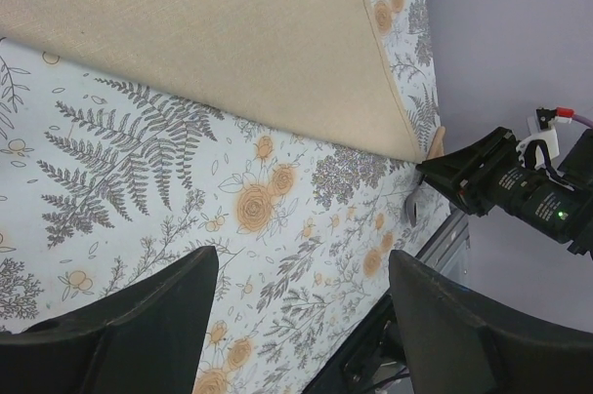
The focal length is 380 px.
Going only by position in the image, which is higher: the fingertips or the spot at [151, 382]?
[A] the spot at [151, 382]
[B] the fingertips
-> [B]
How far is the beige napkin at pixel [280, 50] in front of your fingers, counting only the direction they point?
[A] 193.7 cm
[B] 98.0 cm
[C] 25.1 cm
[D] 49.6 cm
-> [C]
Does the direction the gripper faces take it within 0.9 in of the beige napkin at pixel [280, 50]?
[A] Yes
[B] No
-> [B]
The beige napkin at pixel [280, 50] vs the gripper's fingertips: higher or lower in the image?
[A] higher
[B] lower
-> [A]
